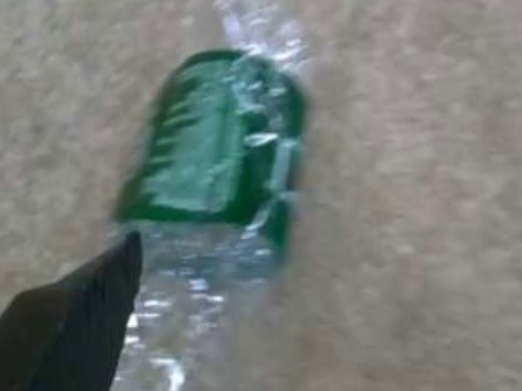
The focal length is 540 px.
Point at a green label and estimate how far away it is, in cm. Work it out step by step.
Pixel: (216, 156)
Endpoints: (149, 129), (300, 161)
Apparent span = √((300 − 149)² + (161 − 129)²) = 154 px
Actual span ≈ 6.1 cm
Distance from the camera = focal length × actual span ÷ apparent span = 540 × 6.1 ÷ 154 = 21.4 cm
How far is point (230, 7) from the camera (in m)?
0.251
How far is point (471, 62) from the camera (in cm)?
23.6
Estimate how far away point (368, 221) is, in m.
0.213
